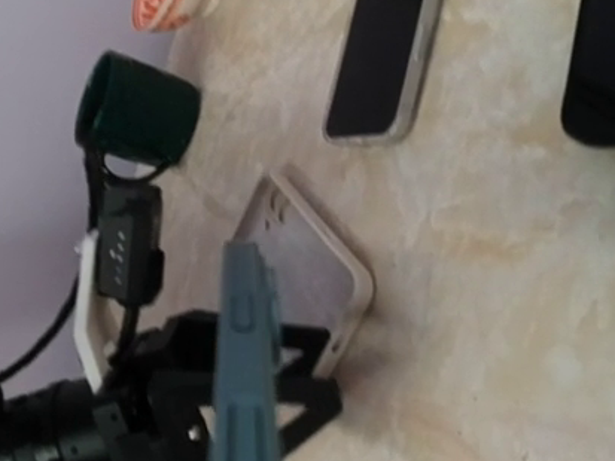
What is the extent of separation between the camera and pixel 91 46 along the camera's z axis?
774mm

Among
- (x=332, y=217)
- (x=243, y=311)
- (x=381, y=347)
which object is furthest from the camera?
(x=332, y=217)

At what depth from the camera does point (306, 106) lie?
496mm

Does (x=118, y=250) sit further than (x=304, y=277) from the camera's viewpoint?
No

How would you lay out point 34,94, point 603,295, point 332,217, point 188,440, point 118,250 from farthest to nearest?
point 34,94 > point 332,217 > point 118,250 > point 188,440 > point 603,295

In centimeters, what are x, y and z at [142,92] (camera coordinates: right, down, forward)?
(-13.7, -11.6, 62.2)

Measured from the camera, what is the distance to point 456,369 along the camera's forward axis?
32.4 centimetres

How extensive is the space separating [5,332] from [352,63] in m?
0.501

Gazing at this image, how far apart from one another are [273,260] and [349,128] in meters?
0.101

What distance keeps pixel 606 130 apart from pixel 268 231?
0.838ft

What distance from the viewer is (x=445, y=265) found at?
0.348 metres

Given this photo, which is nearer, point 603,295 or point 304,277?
point 603,295

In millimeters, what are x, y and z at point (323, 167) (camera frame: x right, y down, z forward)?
(10, -38, 458)

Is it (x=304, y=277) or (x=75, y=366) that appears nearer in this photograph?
(x=304, y=277)

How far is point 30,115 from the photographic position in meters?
0.746

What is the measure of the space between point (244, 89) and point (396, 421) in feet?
1.066

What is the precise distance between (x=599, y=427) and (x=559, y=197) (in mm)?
94

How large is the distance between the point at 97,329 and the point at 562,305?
0.201 m

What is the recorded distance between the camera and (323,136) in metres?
0.449

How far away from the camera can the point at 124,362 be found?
34.0cm

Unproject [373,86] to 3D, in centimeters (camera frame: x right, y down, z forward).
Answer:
(3.6, -7.9, 41.5)

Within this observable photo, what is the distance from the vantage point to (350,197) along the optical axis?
0.426 meters

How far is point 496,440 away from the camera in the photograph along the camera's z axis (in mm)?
294
